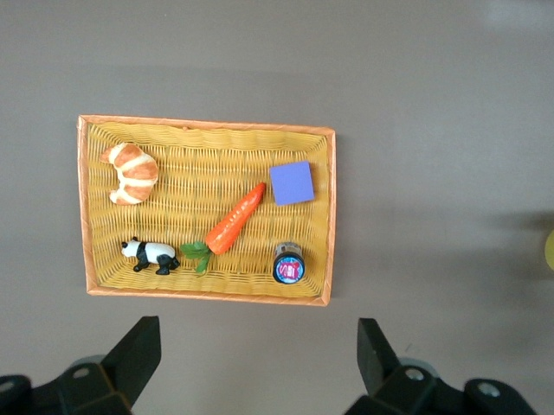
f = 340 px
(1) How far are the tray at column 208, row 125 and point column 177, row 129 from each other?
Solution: 0.052 m
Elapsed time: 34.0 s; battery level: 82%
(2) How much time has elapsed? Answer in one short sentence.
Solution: The elapsed time is 34.0 s.
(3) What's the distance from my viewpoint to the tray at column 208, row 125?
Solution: 0.508 m
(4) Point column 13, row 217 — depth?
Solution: 0.582 m
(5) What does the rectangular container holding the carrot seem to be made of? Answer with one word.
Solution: Wicker
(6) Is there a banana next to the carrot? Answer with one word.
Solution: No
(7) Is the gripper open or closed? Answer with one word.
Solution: Open
